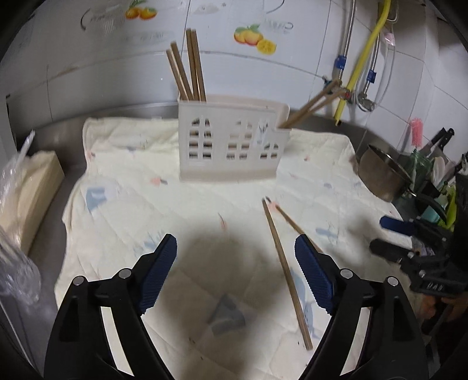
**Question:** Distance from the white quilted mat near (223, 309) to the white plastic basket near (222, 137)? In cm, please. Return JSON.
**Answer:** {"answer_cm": 23.4}

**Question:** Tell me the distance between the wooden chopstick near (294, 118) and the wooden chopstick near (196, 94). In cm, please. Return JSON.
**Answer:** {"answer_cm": 16.5}

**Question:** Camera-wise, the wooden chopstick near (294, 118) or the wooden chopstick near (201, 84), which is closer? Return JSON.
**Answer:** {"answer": "wooden chopstick near (201, 84)"}

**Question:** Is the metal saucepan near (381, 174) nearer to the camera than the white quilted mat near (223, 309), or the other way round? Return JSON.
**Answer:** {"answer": "white quilted mat"}

